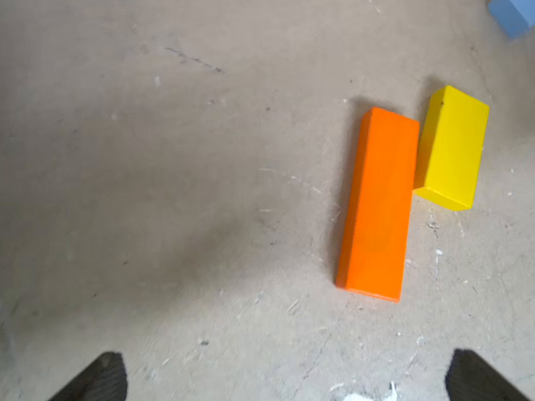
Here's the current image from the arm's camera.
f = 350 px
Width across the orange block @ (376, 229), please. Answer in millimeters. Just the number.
32

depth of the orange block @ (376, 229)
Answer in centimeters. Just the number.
17.0

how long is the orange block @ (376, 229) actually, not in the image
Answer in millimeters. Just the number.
88

